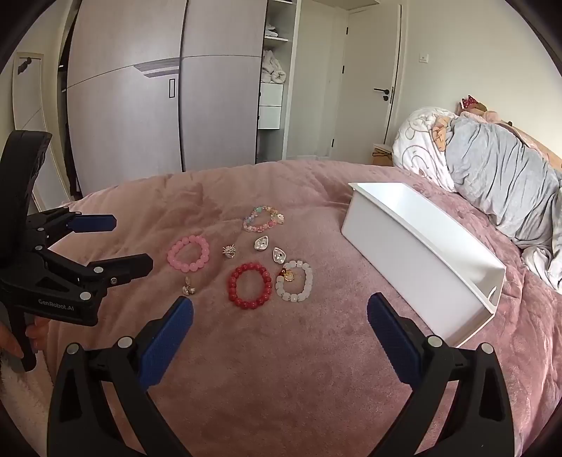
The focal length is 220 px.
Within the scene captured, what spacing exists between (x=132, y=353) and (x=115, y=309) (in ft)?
0.704

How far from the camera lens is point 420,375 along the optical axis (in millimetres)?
51

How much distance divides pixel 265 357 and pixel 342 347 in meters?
0.087

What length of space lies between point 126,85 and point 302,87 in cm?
174.1

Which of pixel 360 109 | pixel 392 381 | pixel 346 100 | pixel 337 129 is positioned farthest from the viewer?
pixel 337 129

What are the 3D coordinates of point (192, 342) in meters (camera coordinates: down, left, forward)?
(0.117, 0.096, 0.199)

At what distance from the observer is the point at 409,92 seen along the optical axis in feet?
4.210

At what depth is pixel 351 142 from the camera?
6.962 feet

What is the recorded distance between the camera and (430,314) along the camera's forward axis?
231 mm

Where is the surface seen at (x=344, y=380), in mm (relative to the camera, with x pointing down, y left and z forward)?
(151, -66, 178)

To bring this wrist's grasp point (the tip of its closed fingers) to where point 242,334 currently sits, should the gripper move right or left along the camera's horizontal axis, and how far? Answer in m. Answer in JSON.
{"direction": "left", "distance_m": 0.043}

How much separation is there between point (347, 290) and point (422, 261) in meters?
0.110

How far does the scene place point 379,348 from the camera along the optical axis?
0.690 ft

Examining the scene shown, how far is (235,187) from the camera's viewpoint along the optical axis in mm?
454

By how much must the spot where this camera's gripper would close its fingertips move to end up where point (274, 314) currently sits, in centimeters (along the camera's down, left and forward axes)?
(5.8, 0.8, 11.5)

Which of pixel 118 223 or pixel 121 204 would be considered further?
pixel 121 204

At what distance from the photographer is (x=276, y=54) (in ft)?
4.576

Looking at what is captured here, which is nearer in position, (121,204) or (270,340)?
(270,340)

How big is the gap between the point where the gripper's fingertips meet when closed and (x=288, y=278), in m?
0.163

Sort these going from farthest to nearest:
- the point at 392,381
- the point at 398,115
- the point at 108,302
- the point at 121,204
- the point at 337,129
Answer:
the point at 337,129, the point at 398,115, the point at 121,204, the point at 108,302, the point at 392,381

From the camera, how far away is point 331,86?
6.616 feet

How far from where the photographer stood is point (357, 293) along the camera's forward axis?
0.277 m

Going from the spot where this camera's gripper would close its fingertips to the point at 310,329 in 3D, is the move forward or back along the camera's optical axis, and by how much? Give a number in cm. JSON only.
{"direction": "forward", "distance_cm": 10.0}

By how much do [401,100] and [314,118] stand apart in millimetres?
1085

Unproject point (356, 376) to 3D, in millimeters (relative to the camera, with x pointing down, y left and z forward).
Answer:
(150, -80, 182)

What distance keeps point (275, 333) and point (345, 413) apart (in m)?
0.120

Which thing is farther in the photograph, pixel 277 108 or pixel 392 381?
pixel 277 108
